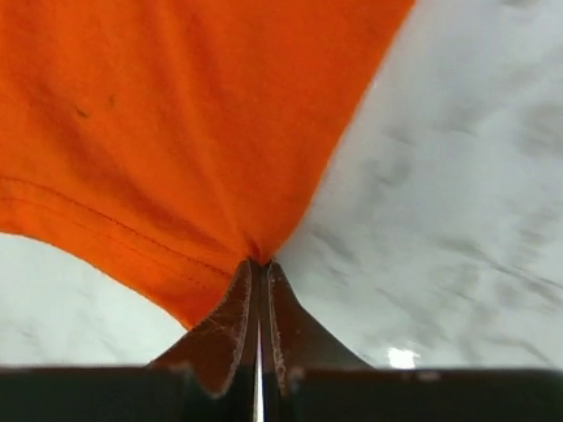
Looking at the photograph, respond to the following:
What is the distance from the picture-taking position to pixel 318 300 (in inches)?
5.89

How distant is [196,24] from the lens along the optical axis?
123mm

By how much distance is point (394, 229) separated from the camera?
0.13 m

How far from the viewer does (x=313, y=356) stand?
8.2cm

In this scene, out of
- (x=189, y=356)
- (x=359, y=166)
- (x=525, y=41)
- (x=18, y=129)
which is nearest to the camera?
(x=189, y=356)

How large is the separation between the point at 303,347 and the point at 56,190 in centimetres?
11.1

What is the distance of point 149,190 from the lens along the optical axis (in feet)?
0.49

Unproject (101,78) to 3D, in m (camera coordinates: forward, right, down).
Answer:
(0.140, -0.051, -0.037)

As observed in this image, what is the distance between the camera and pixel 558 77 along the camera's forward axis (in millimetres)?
104

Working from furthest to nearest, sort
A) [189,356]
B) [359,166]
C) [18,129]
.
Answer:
1. [18,129]
2. [359,166]
3. [189,356]

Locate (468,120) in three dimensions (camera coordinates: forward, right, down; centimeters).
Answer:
(11.4, 4.2, -2.0)

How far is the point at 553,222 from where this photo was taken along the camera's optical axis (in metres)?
0.12

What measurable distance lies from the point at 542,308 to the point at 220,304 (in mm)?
79

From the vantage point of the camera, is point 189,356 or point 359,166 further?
point 359,166

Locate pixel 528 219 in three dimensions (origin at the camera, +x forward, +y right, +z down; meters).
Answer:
(0.118, 0.057, 0.002)

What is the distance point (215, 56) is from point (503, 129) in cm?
6.9

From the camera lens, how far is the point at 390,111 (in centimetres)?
11.9

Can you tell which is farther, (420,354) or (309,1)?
(420,354)

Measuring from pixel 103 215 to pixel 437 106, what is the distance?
0.343ft

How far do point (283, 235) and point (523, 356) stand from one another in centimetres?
7.0

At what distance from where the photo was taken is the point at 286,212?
0.452ft

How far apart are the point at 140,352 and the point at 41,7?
0.401 ft

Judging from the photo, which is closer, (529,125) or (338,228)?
(529,125)
